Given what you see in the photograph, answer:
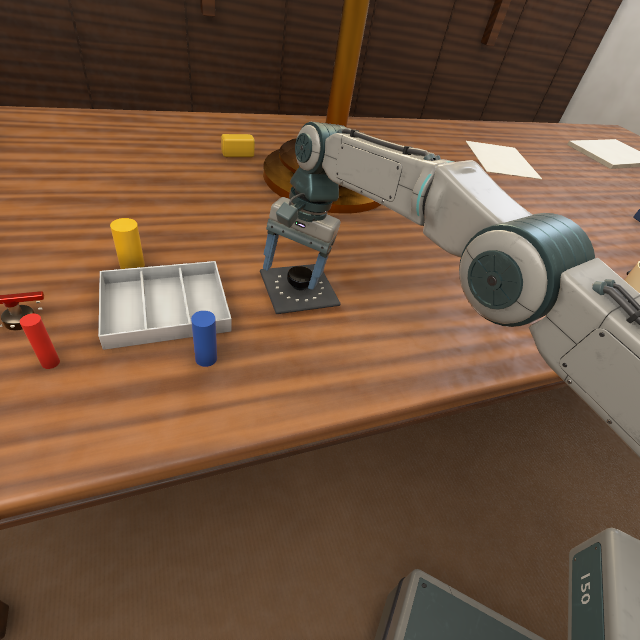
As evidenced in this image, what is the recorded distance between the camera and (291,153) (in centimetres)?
109.5

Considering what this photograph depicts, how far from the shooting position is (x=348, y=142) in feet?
1.769

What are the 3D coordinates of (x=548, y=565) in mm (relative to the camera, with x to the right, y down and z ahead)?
(678, 728, 1232)

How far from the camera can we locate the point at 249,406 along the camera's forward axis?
614 mm

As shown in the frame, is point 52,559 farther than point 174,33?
No

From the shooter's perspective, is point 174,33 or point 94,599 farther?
point 174,33

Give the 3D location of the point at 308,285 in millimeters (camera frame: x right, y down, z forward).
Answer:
(-22, -66, 790)

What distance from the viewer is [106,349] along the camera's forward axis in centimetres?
65.0

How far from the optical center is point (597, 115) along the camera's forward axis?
2.967 metres

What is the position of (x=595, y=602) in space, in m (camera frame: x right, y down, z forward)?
(0.289, 0.297, 0.436)

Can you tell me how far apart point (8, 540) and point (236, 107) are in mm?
2252

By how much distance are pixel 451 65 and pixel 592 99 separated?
117.3cm

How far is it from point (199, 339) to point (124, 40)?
2.118 metres

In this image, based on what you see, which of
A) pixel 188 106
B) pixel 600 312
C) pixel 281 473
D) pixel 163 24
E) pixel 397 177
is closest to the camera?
pixel 600 312

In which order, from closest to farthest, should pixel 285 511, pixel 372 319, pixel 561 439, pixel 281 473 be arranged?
pixel 372 319 < pixel 285 511 < pixel 281 473 < pixel 561 439

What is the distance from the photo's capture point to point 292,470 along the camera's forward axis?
1326 millimetres

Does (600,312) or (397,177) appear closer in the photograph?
(600,312)

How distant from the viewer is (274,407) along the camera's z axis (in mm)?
619

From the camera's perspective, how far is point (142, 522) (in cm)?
115.7

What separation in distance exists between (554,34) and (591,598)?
3.389 metres

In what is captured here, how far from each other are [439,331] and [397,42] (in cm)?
234.2

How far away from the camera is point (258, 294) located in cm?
79.2

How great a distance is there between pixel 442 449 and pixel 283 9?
2.251 metres
